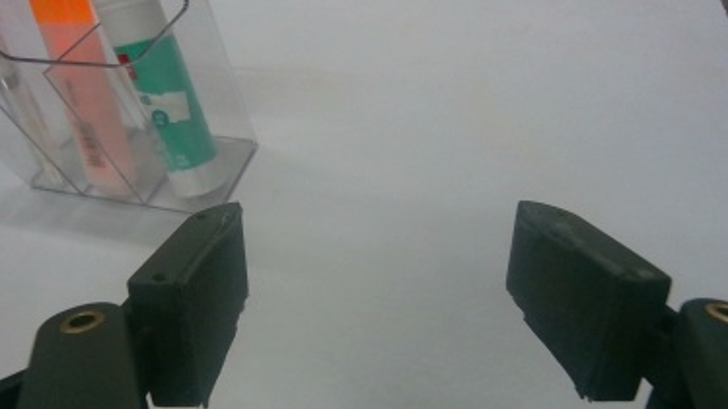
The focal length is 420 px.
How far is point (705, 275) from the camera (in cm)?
17.3
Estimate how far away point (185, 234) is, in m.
0.088
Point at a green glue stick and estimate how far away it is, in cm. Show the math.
Position in the image: (191, 141)
Endpoints: (140, 101), (190, 80)
Apparent size = sqrt((190 - 140)^2 + (101 - 80)^2) = 54 px
True size: about 2.3 cm
Distance = focal length * true size / apparent size = 420 * 2.3 / 54 = 17.9 cm
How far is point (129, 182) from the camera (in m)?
0.210
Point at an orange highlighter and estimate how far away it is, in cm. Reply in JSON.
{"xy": [111, 152], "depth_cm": 19.2}
